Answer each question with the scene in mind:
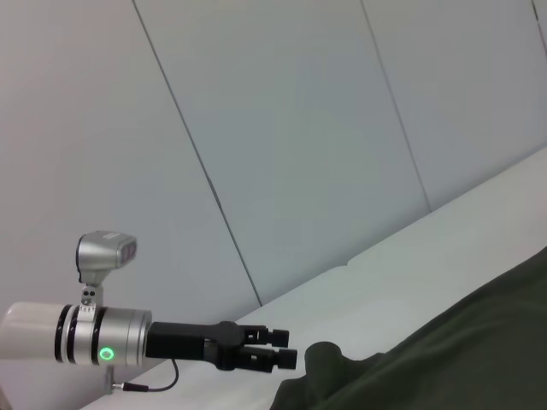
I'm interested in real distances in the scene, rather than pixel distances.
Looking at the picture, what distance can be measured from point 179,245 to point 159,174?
0.390 feet

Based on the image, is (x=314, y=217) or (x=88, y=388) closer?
(x=88, y=388)

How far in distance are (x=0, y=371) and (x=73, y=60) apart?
46.8cm

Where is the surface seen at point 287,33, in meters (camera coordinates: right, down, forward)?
(0.015, -0.297, 0.889)

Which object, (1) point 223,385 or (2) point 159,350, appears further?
(1) point 223,385

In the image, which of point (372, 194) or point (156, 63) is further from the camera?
point (372, 194)

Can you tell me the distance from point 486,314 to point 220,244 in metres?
0.46

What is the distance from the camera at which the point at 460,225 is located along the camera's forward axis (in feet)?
2.87

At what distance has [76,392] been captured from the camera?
79.7 cm

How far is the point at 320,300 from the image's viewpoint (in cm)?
80.6

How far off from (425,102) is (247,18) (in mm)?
382

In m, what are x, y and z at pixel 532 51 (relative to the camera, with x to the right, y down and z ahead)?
(0.528, -0.324, 1.086)

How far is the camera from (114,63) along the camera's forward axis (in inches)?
30.88

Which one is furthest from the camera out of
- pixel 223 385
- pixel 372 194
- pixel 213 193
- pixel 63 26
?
pixel 372 194

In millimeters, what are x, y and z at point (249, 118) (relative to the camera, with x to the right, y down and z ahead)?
(-48, -151, 874)

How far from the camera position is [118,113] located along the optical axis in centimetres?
79.1

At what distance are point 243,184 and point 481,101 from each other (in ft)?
1.75

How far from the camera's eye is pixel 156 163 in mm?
818

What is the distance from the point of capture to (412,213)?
3.329 feet

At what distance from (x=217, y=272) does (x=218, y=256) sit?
27 mm

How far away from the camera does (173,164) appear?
2.719 ft

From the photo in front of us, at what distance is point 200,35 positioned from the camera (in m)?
0.83

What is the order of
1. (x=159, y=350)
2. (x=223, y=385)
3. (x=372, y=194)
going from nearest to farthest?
(x=159, y=350) → (x=223, y=385) → (x=372, y=194)
